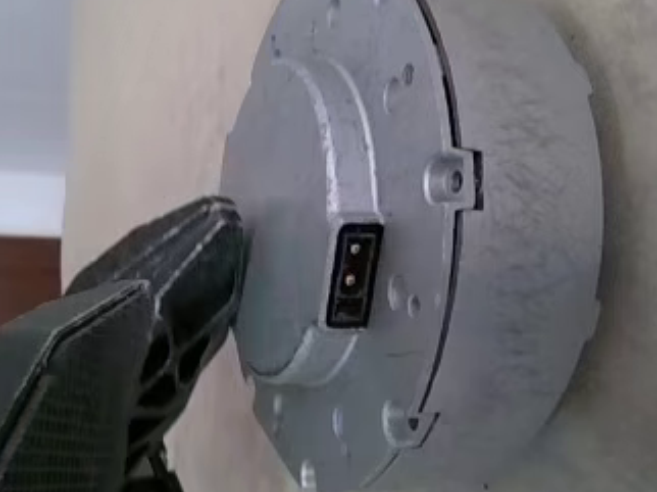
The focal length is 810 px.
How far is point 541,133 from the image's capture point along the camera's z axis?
107 millimetres

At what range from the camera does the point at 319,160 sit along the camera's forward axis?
115mm

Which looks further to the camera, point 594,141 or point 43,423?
point 594,141

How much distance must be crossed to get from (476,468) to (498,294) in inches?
1.33

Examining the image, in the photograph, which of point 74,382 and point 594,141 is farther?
point 594,141

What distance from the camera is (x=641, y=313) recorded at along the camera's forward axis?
0.363 feet

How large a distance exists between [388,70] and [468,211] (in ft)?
0.078

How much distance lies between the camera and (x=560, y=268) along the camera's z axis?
10.4 centimetres

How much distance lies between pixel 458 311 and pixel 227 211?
6.0cm

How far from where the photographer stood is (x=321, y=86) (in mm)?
115

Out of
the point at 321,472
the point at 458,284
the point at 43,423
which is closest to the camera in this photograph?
the point at 43,423

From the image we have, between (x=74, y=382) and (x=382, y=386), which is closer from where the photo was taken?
(x=74, y=382)

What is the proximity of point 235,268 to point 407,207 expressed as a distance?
1.98 inches

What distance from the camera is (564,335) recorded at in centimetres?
10.8

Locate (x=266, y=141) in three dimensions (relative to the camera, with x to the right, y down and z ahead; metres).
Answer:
(-0.010, -0.017, 0.133)

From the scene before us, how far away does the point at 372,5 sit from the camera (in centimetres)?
11.0

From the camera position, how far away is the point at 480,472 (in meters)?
0.124

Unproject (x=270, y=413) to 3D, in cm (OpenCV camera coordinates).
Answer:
(-1.0, 3.0, 14.6)

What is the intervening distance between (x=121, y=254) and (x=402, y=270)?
60 mm

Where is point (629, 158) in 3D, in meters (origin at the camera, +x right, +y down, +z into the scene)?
(0.043, -0.013, 0.114)

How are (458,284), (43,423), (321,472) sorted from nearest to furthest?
1. (43,423)
2. (458,284)
3. (321,472)

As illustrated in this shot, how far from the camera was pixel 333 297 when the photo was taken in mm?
114

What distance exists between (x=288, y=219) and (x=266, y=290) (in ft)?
0.055
